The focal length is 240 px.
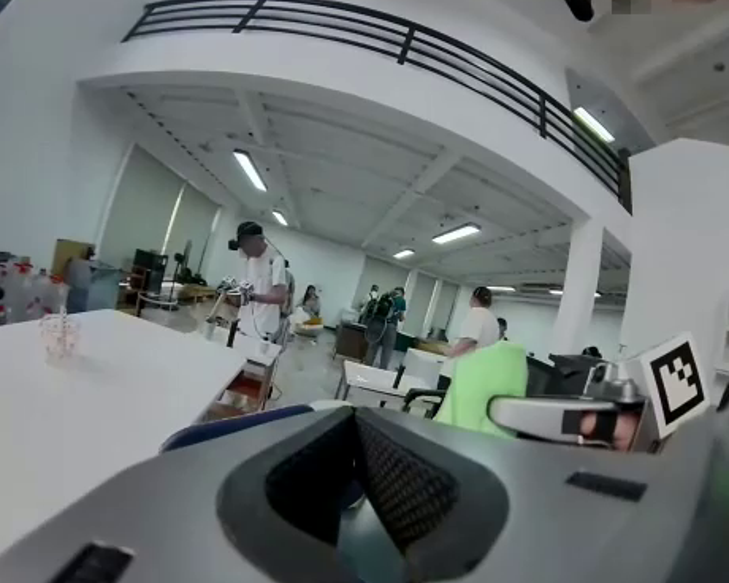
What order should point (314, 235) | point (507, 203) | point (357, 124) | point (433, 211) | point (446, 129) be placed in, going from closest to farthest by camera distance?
point (446, 129), point (357, 124), point (507, 203), point (433, 211), point (314, 235)

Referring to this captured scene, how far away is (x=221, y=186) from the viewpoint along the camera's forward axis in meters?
4.133

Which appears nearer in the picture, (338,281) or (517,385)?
(517,385)

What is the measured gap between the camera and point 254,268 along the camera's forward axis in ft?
5.560

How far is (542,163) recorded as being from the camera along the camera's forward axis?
1.632 meters

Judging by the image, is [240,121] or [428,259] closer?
[240,121]

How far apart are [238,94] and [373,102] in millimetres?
1186

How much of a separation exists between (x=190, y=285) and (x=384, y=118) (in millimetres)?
4584

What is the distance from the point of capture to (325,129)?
7.105ft

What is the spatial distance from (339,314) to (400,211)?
7.891ft

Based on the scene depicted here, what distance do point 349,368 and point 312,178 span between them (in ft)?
9.710

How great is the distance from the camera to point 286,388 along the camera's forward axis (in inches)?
99.81

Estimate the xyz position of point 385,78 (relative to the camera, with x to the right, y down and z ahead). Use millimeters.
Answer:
(184, -1538, 1387)

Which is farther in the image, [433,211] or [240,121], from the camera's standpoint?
[433,211]

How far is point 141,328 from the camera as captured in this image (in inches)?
23.70

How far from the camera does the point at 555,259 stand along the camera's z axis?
3683 millimetres

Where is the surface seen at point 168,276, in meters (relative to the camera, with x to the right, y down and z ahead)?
(-3.749, -0.296, 3.730)

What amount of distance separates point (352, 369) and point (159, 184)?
4.169 m

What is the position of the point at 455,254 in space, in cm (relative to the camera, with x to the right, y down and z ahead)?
(191.8, -78.0, 486.5)

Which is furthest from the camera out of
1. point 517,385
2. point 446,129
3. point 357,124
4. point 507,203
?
point 507,203

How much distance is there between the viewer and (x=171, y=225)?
3528 mm

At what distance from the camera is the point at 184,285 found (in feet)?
13.084

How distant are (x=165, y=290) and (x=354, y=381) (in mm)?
4218
